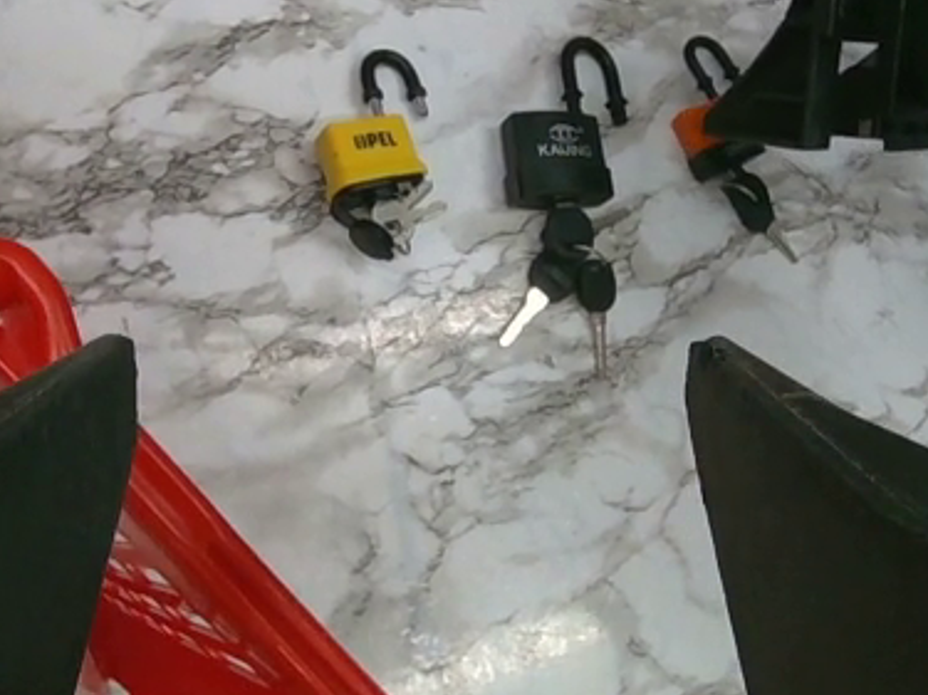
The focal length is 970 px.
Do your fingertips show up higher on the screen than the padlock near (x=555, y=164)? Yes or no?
No.
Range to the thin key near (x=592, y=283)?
Around 20.5 inches.
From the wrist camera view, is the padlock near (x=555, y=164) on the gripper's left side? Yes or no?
No.
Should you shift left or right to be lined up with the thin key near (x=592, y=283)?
Right.
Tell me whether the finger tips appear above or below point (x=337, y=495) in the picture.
Above.
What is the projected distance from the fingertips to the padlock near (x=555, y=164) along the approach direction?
Around 10.8 inches.
